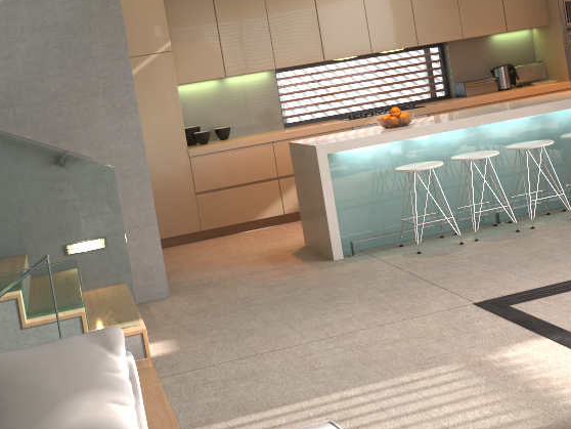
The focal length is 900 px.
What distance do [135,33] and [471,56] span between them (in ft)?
12.6

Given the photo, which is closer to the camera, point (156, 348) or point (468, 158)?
point (156, 348)

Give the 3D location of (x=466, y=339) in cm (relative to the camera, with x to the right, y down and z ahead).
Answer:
(92, 63, 474)

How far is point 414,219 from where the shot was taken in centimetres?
736

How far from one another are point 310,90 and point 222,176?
1.61 metres

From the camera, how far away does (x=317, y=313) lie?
5.66 m

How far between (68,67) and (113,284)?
1.88 meters

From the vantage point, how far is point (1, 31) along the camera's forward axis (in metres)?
6.22

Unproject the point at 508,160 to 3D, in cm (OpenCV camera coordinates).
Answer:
(184, -45, 752)

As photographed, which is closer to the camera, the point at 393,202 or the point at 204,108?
the point at 393,202

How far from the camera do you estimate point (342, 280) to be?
21.0 feet

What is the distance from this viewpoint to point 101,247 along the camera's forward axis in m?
5.26

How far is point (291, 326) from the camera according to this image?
5.49 metres

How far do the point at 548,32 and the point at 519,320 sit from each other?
19.1 feet

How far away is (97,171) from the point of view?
17.1 ft

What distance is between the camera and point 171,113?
863 centimetres

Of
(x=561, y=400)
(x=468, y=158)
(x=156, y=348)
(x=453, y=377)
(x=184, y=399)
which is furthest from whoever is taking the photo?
(x=468, y=158)

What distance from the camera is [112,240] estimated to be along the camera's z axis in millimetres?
5274

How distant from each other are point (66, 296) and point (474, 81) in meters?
7.44

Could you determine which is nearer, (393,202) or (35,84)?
(35,84)

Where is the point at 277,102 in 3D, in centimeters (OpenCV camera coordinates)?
(-8, -118, 952)

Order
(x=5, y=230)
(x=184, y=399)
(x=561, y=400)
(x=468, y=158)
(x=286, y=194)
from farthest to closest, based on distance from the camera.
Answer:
(x=286, y=194) > (x=468, y=158) > (x=5, y=230) > (x=184, y=399) > (x=561, y=400)

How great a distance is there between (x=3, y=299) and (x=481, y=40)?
794cm
